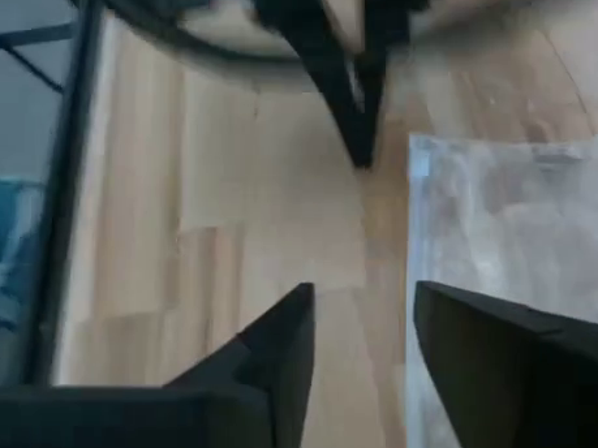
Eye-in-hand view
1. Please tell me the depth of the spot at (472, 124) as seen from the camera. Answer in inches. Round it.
~8 in
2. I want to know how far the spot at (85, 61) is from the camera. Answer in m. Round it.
~0.25 m
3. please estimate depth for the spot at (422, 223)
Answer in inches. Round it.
~7 in
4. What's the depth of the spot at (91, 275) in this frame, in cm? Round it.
~19 cm
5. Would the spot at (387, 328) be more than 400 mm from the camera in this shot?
no
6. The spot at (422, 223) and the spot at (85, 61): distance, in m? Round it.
~0.21 m
